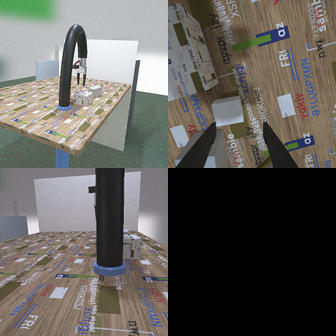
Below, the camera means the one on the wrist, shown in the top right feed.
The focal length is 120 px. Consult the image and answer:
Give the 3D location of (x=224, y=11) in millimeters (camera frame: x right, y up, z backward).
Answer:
(-48, 126, -212)

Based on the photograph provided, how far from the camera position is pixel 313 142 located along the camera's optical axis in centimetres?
26.0

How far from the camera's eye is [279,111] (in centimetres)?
24.5

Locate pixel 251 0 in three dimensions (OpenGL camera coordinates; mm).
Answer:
(-2, 143, -213)

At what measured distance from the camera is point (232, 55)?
22.4 centimetres

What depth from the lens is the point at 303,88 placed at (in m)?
0.242

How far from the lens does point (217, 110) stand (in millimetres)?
206

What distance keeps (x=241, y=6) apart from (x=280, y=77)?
14.2 centimetres

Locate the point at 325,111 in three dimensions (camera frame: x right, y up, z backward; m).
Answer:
(0.143, -0.054, -0.252)

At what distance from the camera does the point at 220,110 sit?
0.676ft

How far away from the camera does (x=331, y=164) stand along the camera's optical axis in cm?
27.0

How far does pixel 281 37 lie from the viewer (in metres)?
0.225

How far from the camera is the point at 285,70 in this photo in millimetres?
234

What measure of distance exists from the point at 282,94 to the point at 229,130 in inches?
4.94

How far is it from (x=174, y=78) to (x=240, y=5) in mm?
163
